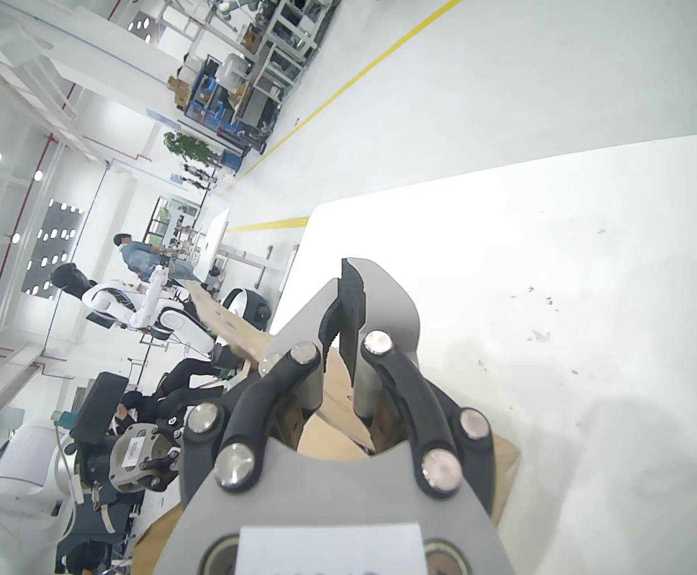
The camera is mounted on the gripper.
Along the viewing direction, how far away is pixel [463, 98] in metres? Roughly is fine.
1.3 metres
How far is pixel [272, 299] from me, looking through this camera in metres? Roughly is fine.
2.5 metres
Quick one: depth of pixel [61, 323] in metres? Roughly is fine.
5.3 metres
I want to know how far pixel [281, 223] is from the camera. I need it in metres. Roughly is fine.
2.9 metres
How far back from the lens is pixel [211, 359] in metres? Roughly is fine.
2.2 metres
